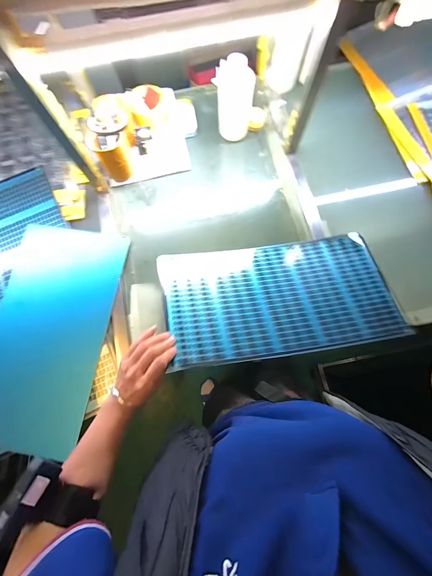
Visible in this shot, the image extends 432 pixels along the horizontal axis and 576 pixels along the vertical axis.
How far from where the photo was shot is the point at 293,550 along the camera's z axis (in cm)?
14.8

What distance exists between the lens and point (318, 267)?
1.780 feet

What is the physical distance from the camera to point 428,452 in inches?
7.95

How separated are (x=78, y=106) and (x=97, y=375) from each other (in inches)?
30.29

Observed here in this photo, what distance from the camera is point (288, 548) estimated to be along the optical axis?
0.490 ft

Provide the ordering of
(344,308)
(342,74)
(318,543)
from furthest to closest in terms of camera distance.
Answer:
(342,74) → (344,308) → (318,543)

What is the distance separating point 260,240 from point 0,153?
76.0 centimetres

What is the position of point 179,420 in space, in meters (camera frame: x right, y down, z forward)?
(-0.198, 0.720, 1.271)

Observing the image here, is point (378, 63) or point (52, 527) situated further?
point (378, 63)

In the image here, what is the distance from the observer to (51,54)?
1.947ft

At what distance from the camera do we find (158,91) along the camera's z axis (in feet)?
2.094

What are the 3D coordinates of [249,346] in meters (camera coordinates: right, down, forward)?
(0.060, 0.105, 0.418)

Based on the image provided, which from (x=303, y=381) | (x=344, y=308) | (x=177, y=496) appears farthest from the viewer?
(x=303, y=381)

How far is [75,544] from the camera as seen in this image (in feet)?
0.766

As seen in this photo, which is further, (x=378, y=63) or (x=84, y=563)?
(x=378, y=63)

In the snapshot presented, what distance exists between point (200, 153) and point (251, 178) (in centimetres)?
16.4

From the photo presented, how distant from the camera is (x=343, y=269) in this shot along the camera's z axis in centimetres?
54.2

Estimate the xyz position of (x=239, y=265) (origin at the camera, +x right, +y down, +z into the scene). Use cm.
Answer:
(5.4, -5.0, 52.8)

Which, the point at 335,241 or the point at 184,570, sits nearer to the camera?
the point at 184,570

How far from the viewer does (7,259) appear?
577 mm

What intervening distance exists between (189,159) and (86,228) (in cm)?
33.3

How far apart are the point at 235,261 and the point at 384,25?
49.4cm

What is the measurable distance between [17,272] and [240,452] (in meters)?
0.639
